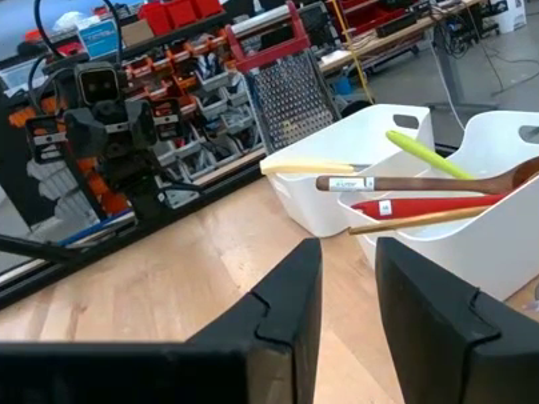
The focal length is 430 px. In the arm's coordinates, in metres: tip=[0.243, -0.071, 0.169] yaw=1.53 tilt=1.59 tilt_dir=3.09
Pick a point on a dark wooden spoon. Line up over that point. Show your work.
Dark wooden spoon: at (499, 184)
Where the gripper would land: below the image
Gap right in the image ≈ 0.119 m
Gap up in the image ≈ 0.249 m
Image right, in the arm's axes = (cos(yaw), sin(yaw)) = (cos(1.53), sin(1.53)) = (0.041, 0.999)
Image up, in the arm's axes = (-sin(yaw), cos(yaw)) = (-0.999, 0.041)
Move = gap right · image right + gap up · image up = 0.119 · (0.041, 0.999) + 0.249 · (-0.999, 0.041) = (-0.244, 0.129) m
Target = tip + move = (0.243, -0.071) + (-0.244, 0.129) = (-0.001, 0.058) m
Distance to move = √((-0.244)² + 0.129²) = 0.276 m
Lined up before moving (within 0.02 m)? 0.276 ≥ 0.02, so no
